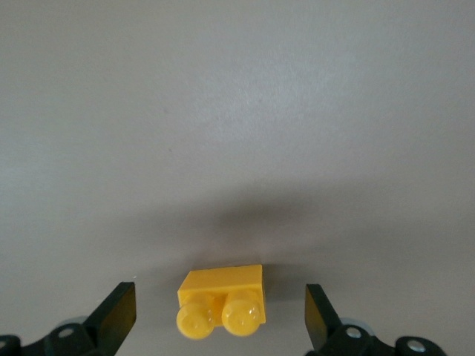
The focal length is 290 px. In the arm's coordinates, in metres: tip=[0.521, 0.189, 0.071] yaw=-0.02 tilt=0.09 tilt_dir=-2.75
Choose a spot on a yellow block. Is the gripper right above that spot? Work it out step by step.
Yellow block: at (217, 297)
Spot straight below the gripper: (235, 244)
Error right in the image ≈ -0.009 m
Error up in the image ≈ -0.027 m
Image right, in the arm's axes = (cos(yaw), sin(yaw)) = (cos(-0.02), sin(-0.02)) = (1.000, -0.020)
Image up, in the arm's axes = (-sin(yaw), cos(yaw)) = (0.020, 1.000)
Move = error right × image right + error up × image up = -0.009 × (1.000, -0.020) + (-0.027) × (0.020, 1.000) = (-0.010, -0.027) m
Target = tip + move = (0.521, 0.189) + (-0.010, -0.027) = (0.511, 0.162) m
Distance to move = √((-0.010)² + (-0.027)²) = 0.029 m
Lined up (within 0.02 m)? 0.029 ≥ 0.02, so no
